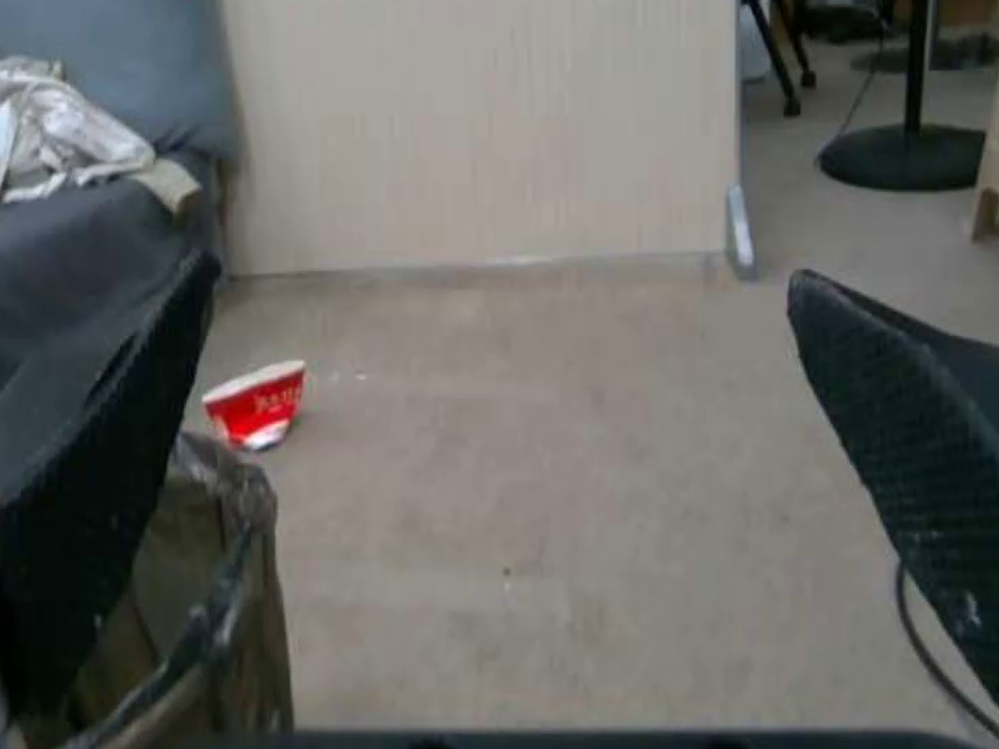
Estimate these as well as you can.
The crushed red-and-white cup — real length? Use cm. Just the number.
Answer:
14
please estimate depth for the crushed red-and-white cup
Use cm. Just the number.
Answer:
106
